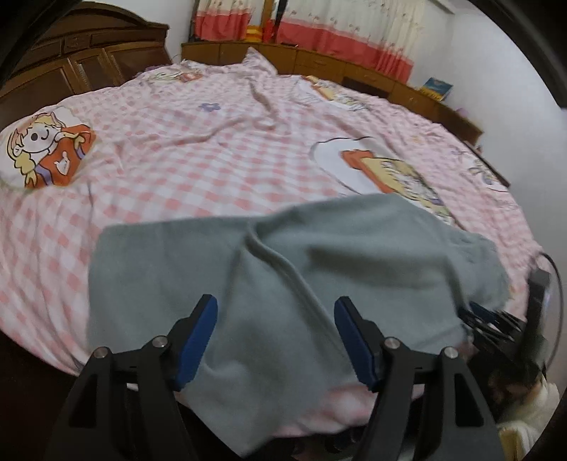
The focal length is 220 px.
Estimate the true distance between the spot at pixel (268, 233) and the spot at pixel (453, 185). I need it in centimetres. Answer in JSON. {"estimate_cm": 55.8}
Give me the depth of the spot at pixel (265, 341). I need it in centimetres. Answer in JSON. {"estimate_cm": 16.7}
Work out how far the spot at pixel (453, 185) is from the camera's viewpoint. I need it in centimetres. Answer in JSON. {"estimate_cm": 42.6}
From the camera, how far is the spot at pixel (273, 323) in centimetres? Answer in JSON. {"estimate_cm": 17.5}
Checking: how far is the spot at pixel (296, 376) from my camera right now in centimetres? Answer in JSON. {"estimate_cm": 15.1}
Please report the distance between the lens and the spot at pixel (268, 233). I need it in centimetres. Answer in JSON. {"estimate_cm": 20.5}
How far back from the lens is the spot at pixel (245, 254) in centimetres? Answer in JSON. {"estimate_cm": 19.2}
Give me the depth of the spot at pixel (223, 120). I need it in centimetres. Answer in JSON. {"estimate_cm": 39.3}
